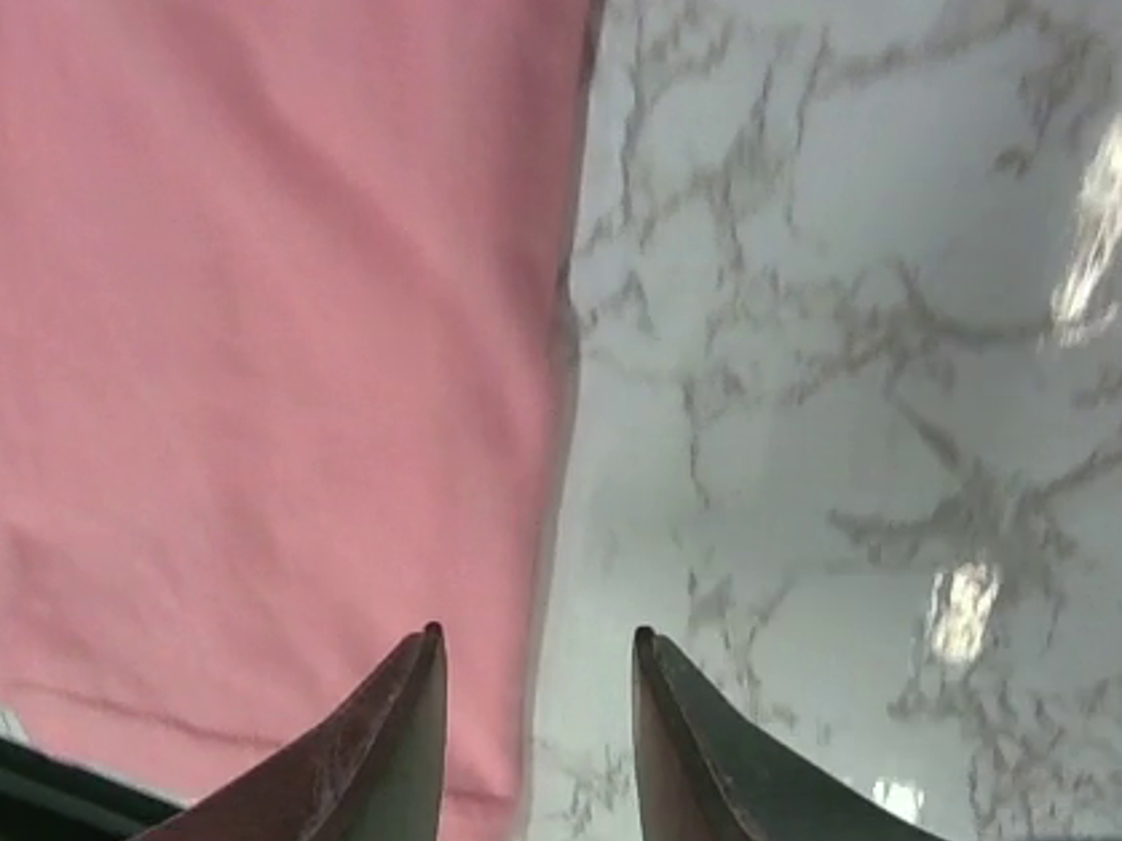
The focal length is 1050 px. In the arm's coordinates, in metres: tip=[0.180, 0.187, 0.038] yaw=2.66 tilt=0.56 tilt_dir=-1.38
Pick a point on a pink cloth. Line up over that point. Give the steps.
Pink cloth: at (135, 194)
Going straight down, the gripper lands at: (607, 559)
Gap right in the picture: about -0.082 m
Gap up in the picture: about 0.056 m
Picture right, in the arm's axes = (cos(yaw), sin(yaw)) = (cos(2.66), sin(2.66)) = (-0.886, 0.463)
Picture up, in the arm's axes = (-sin(yaw), cos(yaw)) = (-0.463, -0.886)
Move = gap right * picture right + gap up * picture up = -0.082 * (-0.886, 0.463) + 0.056 * (-0.463, -0.886) = (0.047, -0.088) m
Goal = tip + move = (0.180, 0.187) + (0.047, -0.088) = (0.227, 0.099) m
Length of the move = sqrt(0.047^2 + (-0.088)^2) = 0.100 m
Lined up already (within 0.02 m)? 0.100 >= 0.02, so no
